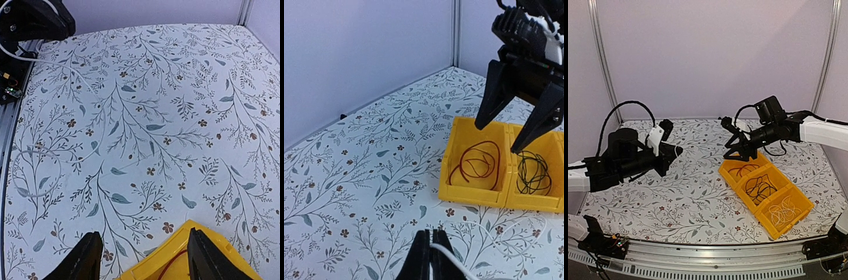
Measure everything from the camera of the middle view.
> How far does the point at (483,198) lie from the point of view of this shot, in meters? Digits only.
0.324
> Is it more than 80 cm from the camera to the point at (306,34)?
Nope.
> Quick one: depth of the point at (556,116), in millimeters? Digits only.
185
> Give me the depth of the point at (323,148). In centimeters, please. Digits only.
48.3
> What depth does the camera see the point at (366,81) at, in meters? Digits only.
0.616
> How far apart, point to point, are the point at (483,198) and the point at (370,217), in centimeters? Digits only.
20.9
